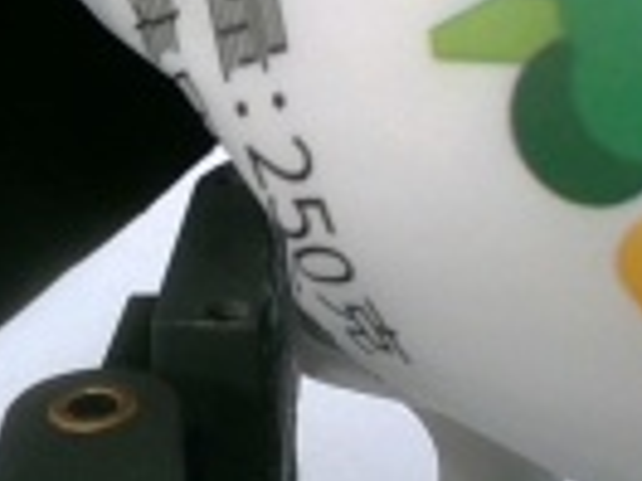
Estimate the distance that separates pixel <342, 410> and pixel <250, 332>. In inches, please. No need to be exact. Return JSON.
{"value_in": 7}
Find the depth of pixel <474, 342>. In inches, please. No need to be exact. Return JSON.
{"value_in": 3}
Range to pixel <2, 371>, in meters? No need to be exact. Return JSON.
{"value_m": 0.38}
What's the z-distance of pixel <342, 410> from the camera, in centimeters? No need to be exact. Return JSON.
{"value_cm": 26}
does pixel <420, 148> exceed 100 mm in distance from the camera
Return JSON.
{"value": false}
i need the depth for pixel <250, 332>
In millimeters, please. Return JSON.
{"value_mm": 80}
